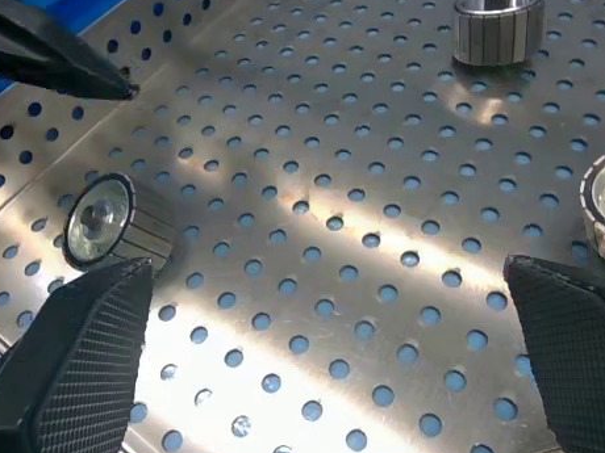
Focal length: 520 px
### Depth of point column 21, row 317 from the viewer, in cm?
Approx. 19 centimetres.

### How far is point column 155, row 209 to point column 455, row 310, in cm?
Approx. 11 centimetres.

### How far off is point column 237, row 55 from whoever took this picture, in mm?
Approx. 272 millimetres.

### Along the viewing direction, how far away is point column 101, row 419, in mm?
Approx. 72 millimetres.

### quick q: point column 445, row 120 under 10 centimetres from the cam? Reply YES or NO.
NO.

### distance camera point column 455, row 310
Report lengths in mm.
Approx. 182 millimetres.

